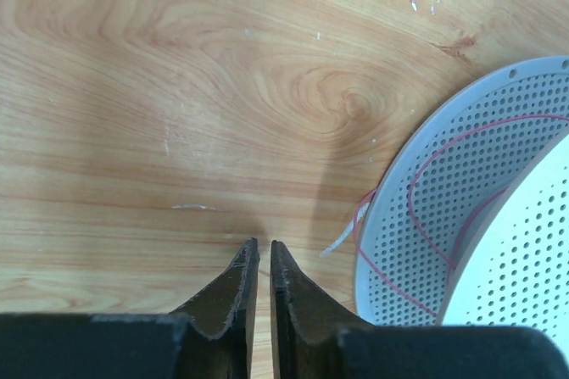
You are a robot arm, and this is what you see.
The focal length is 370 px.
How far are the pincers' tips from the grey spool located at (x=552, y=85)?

~16.4 cm.

